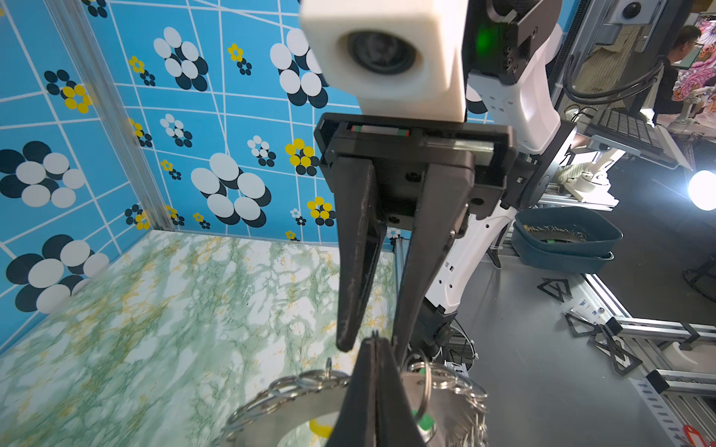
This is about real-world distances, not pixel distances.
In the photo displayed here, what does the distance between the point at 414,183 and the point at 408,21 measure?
78 mm

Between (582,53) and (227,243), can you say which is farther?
(227,243)

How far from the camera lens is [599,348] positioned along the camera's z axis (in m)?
0.551

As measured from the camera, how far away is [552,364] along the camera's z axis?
51.7 cm

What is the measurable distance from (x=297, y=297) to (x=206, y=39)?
1.846 ft

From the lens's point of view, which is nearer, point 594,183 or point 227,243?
point 227,243

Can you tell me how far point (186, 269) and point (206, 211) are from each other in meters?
0.195

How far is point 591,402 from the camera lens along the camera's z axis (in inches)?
18.34

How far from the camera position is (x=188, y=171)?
0.689 m

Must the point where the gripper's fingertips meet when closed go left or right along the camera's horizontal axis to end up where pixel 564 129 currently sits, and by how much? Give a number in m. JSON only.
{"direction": "right", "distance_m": 0.248}

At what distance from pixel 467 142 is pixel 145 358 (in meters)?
0.638

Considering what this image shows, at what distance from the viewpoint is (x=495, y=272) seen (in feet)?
2.339

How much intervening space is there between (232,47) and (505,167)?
628 millimetres

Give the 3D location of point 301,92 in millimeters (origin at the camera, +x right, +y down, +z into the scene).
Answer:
(-167, -250, 580)

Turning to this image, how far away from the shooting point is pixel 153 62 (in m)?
0.551

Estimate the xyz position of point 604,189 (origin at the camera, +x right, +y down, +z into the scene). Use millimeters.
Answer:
(984, -68, 1065)

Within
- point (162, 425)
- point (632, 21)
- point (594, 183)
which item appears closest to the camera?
point (162, 425)

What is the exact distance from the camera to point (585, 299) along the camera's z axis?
657mm

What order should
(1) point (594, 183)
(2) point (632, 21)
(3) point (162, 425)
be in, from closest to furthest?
(3) point (162, 425) < (2) point (632, 21) < (1) point (594, 183)

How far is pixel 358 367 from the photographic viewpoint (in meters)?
0.076

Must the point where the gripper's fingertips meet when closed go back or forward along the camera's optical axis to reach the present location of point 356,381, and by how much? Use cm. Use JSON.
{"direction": "back", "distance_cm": 2.4}

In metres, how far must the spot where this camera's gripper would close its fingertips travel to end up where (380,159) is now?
0.081

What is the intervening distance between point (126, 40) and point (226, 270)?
1.687 feet

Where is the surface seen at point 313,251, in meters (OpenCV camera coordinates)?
(-0.171, 0.118, 0.714)

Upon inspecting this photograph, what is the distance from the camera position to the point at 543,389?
1.562 feet

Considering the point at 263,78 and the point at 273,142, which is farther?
the point at 273,142

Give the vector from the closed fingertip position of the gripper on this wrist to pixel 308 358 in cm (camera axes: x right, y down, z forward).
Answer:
(-12.4, 22.2, 38.8)
